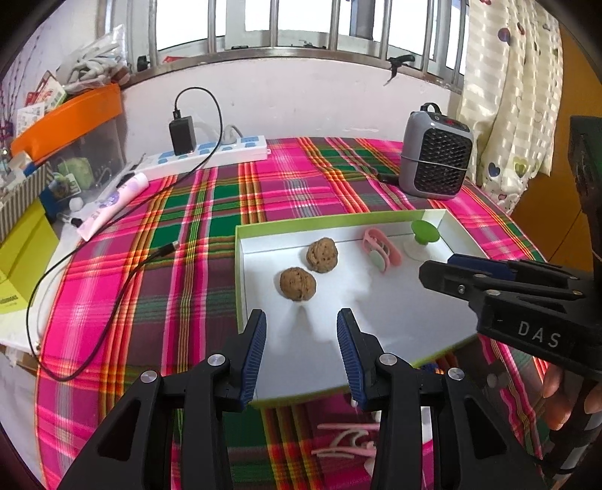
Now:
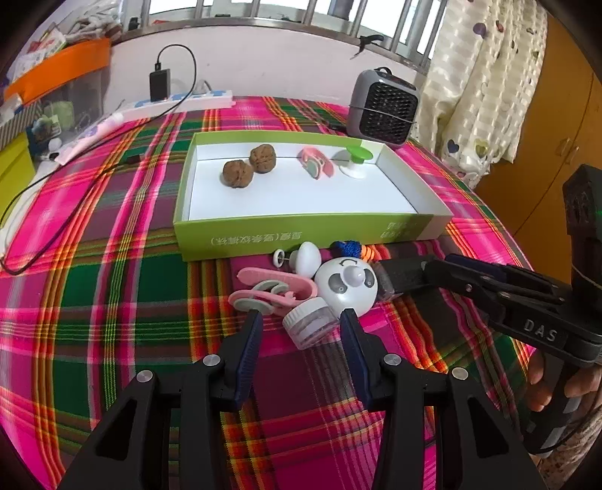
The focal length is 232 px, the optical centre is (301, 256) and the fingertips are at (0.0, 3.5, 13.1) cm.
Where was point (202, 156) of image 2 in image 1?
[249, 249]
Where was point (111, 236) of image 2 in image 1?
[162, 365]
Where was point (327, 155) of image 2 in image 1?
[390, 237]
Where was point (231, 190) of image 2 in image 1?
[294, 304]
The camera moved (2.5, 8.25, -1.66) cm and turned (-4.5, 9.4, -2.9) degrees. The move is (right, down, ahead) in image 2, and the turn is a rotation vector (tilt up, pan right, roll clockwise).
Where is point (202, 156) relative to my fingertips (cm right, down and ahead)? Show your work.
Match in image 1: (249, 249)
Lens distortion: too large to triangulate
Depth by eye ≈ 22.0 cm
Right of the camera ≈ -10.7 cm
Down from the camera ≈ -10.9 cm
Offset = (right, down, depth) − fingertips = (-10.7, -10.9, 22.0) − (0.0, 3.5, 13.1) = (-10.7, -14.4, 8.9) cm
Between the fingers? no
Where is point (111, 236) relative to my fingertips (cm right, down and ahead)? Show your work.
Match in image 1: (162, 365)
Lens distortion: too large to triangulate
Depth by eye ≈ 14.2 cm
Right of the camera ≈ -15.5 cm
Down from the camera ≈ -1.6 cm
Offset = (right, down, depth) − fingertips = (-15.5, -1.6, 14.2) − (0.0, 3.5, 13.1) = (-15.5, -5.1, 1.1) cm
Between the fingers? no
